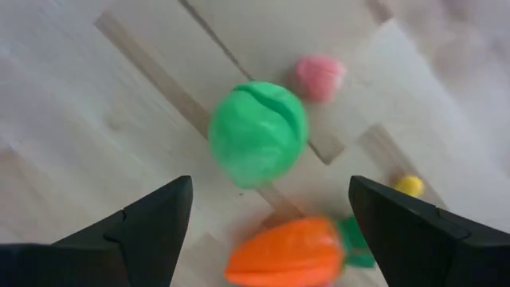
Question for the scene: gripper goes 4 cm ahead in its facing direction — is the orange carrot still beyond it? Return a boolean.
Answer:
false
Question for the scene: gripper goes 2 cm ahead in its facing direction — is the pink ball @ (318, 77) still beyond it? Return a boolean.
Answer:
true
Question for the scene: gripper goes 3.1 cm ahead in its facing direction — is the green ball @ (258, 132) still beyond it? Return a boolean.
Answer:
false
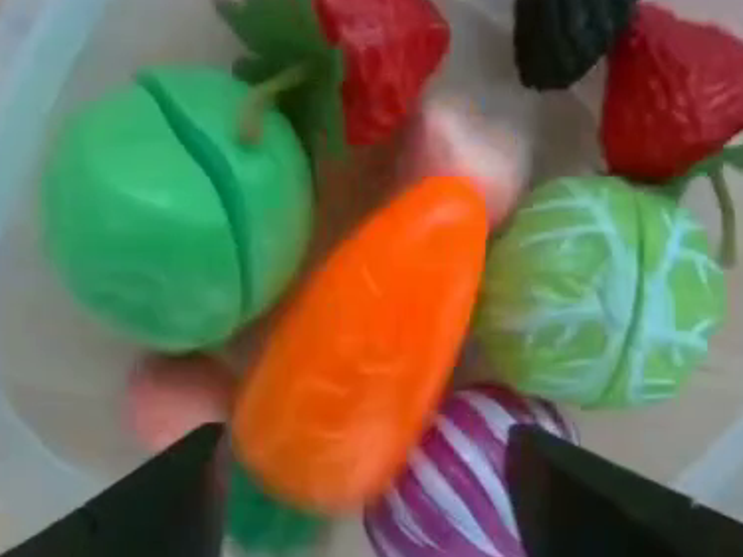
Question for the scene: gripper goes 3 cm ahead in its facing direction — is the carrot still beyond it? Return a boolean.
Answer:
false
